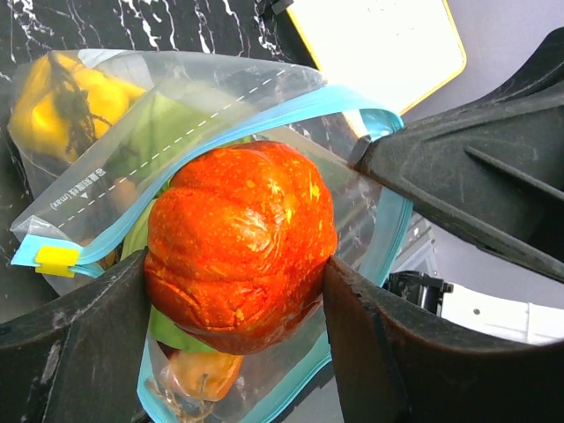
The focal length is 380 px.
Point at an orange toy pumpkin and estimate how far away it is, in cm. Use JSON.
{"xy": [242, 237], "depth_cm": 11.2}
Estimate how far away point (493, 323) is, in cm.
42.7
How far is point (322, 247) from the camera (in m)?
0.131
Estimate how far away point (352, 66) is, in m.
0.554
